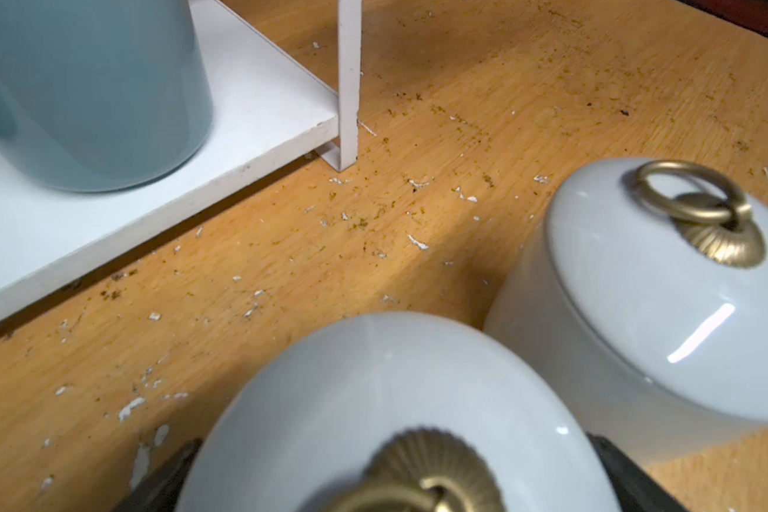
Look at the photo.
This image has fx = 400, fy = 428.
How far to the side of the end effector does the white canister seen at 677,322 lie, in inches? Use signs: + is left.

-2.5

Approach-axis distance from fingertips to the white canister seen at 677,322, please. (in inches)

0.2

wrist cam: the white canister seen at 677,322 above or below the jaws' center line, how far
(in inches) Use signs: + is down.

-1.3

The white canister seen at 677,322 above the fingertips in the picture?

yes

